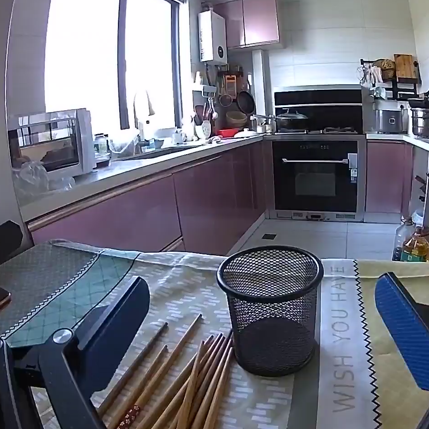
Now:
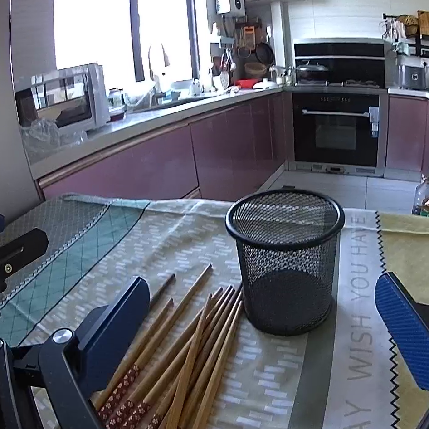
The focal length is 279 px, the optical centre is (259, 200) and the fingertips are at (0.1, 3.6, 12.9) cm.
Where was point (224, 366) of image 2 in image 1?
[219, 405]
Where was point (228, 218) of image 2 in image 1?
[219, 273]
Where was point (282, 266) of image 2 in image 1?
[268, 315]
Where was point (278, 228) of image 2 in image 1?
[263, 281]
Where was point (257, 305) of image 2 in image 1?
[246, 350]
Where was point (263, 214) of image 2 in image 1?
[249, 269]
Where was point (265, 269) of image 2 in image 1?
[253, 318]
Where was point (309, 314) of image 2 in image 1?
[294, 357]
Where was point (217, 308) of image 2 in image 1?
[210, 353]
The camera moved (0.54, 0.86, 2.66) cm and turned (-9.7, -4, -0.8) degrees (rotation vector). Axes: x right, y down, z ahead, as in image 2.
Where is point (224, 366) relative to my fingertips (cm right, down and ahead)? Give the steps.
Same point in image 1: (219, 405)
Lens distortion: too large to triangulate
Depth by eye ≈ 18.8 cm
Right of the camera ≈ -2.8 cm
Down from the camera ≈ 12.9 cm
Offset = (right, down, depth) - fingertips = (-2.8, 12.9, 18.8) - (0.1, 3.6, 12.9) = (-2.9, 9.3, 5.9) cm
Would closing now pinch that exact spot? no
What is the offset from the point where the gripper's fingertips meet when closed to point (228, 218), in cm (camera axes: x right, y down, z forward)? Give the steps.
Same point in image 1: (219, 273)
Lens distortion: too large to triangulate
Depth by eye ≈ 20.5 cm
Right of the camera = (x - centre x) * depth / focal length = (228 - 259) * 20.5 / 279 = -2.3 cm
Down from the camera = (y - centre y) * depth / focal length = (218 - 200) * 20.5 / 279 = 1.3 cm
Offset = (right, down, depth) - fingertips = (-2.3, 1.3, 20.5) - (0.1, 3.6, 12.9) = (-2.4, -2.3, 7.6) cm
Would closing now pinch that exact spot? no
